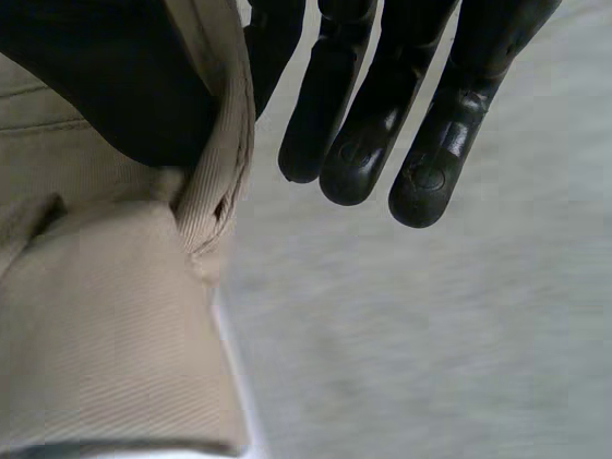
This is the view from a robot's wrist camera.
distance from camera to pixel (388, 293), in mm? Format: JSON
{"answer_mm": 611}

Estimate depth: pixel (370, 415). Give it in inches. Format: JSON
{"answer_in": 24.3}

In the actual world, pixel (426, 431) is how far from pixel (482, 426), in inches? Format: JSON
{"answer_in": 2.9}

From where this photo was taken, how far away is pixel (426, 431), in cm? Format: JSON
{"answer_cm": 59.8}

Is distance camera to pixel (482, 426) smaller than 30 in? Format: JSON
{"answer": true}

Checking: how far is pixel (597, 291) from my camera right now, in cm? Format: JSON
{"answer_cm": 54.3}

